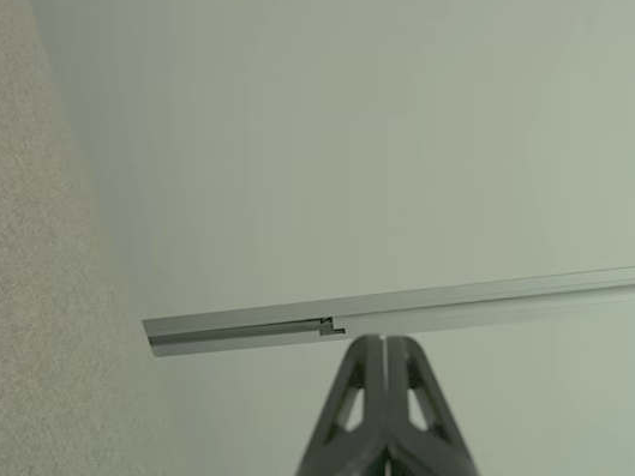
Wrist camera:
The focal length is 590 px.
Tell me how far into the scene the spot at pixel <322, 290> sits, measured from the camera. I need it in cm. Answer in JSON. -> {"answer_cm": 74.6}
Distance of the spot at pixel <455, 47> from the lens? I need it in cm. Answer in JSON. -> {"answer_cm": 61.0}
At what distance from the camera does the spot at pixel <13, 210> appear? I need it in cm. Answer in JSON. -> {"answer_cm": 30.4}
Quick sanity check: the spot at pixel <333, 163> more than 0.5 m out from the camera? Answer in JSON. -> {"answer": true}
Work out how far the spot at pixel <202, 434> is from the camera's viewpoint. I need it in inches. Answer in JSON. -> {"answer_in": 33.8}
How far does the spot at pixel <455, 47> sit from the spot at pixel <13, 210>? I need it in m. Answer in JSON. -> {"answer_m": 0.455}
